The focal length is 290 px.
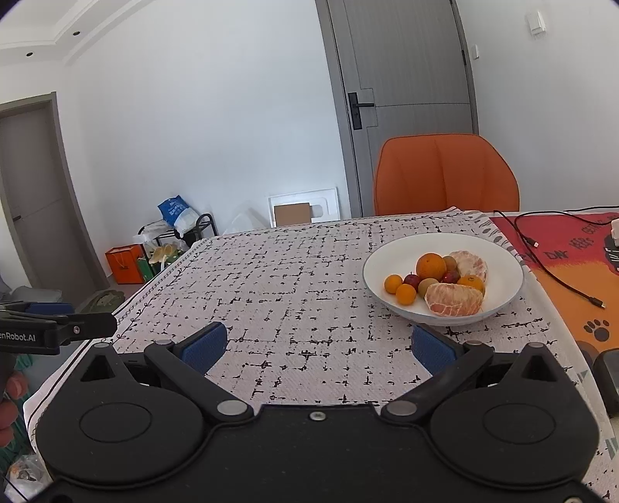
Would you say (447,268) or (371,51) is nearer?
(447,268)

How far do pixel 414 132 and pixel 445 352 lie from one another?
5.824 ft

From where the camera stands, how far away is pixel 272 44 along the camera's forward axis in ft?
4.786

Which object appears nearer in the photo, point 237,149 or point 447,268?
point 447,268

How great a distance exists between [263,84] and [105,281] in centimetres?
230.3

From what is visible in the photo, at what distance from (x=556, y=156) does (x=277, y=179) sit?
1.603 meters

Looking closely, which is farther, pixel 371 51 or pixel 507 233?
pixel 371 51

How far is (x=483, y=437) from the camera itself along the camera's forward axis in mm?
40

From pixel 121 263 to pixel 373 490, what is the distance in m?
2.808

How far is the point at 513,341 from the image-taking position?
242 millimetres

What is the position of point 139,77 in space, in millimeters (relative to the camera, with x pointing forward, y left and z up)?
(1615, 1398, 1395)

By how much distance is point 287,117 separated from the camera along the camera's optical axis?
65.60 inches

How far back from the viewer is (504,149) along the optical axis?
1206mm

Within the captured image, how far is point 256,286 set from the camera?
434mm

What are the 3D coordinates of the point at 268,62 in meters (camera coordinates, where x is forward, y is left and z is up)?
(1.518, 0.313, 1.223)

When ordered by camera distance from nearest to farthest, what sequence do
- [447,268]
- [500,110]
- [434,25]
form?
[447,268], [500,110], [434,25]

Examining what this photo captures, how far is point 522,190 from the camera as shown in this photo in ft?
3.610

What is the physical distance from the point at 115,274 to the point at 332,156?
226.0 centimetres

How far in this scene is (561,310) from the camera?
26.2cm

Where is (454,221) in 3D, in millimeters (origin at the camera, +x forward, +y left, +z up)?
(526, -271, 67)

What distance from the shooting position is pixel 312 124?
5.474 ft

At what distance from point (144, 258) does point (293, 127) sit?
156.7 centimetres

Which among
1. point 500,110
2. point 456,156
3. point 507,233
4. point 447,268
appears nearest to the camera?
point 447,268
